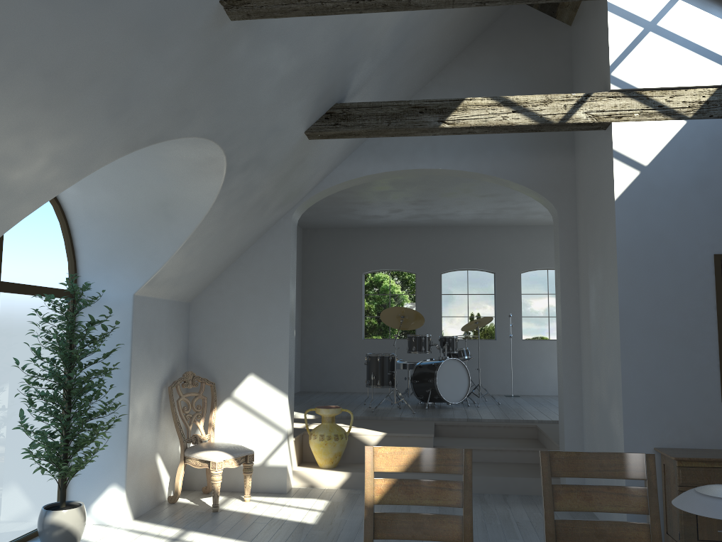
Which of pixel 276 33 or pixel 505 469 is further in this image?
pixel 505 469

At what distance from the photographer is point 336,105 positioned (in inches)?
197

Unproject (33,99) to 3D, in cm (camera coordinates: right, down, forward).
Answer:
(-141, -73, 271)

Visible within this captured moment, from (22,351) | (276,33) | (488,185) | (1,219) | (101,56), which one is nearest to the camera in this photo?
(101,56)

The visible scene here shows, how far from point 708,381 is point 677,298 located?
61 centimetres

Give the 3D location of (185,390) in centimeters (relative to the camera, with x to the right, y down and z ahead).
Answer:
(-172, 117, 616)

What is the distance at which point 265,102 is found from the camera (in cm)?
418

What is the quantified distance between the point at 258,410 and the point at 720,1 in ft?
17.0

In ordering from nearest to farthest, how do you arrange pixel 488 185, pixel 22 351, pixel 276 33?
pixel 276 33, pixel 22 351, pixel 488 185

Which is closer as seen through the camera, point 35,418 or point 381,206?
point 35,418

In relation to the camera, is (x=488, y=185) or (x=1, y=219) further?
(x=488, y=185)

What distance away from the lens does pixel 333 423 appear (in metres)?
6.43

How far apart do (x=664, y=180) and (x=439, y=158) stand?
7.04 ft

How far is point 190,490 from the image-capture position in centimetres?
607

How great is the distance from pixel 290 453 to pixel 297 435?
287 millimetres

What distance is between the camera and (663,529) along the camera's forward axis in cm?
438

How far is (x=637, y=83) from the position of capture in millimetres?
4720

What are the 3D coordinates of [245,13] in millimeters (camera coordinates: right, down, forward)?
(-580, -1296, 3177)

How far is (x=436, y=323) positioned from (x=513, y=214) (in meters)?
2.37

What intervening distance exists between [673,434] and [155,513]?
13.5 feet

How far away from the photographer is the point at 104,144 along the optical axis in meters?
3.30

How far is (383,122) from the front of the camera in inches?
195

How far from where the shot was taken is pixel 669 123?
15.3 feet
